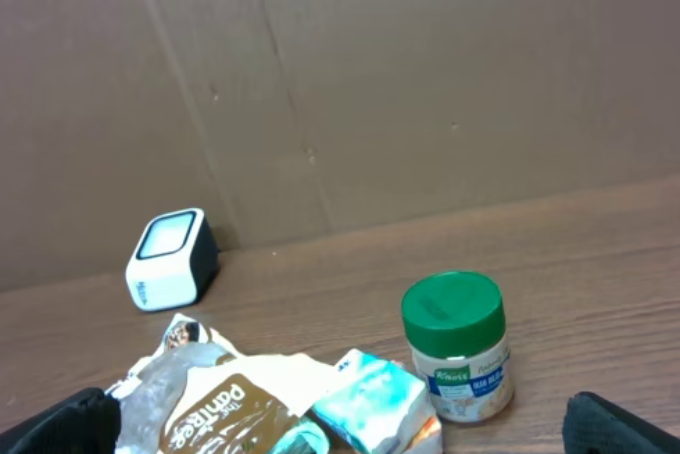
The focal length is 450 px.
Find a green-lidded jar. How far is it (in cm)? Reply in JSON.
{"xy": [451, 307], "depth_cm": 28.2}
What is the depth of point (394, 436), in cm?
25.6
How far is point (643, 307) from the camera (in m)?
0.35
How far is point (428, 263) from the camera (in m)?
0.51
